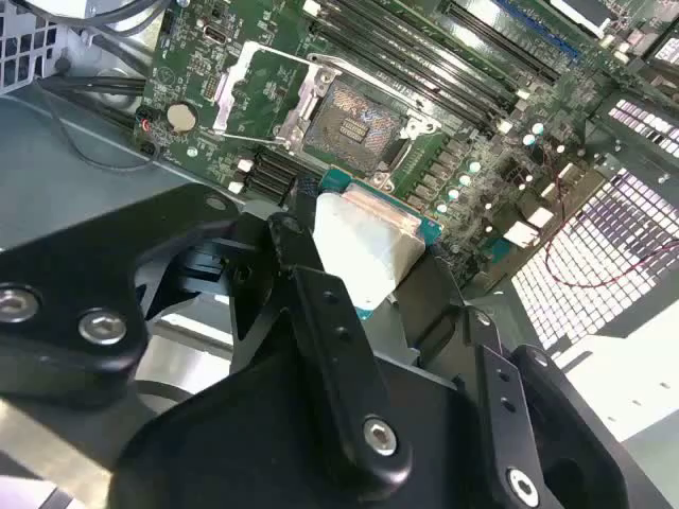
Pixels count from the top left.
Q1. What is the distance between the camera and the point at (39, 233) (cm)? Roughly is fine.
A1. 22cm

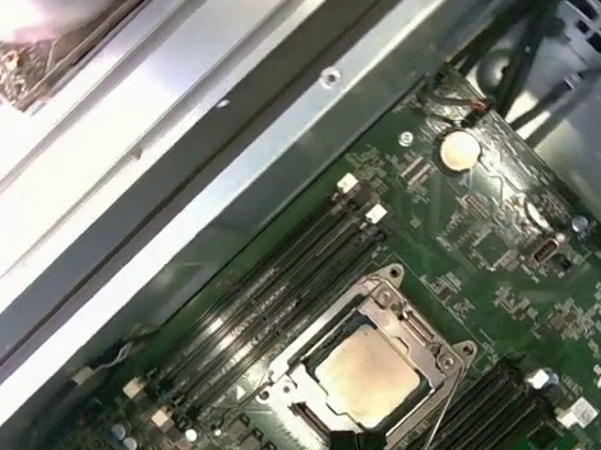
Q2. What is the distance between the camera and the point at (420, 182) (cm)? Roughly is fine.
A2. 26cm

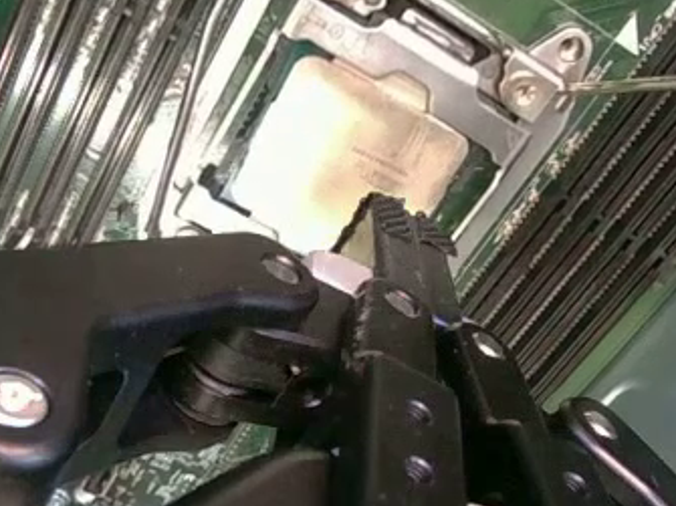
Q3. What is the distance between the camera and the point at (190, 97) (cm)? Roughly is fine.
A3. 18cm

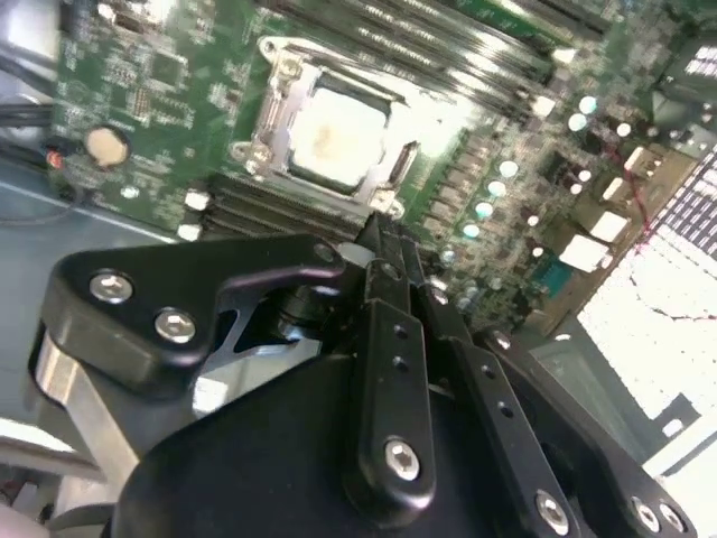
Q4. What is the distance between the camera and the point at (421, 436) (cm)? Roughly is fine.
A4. 7cm

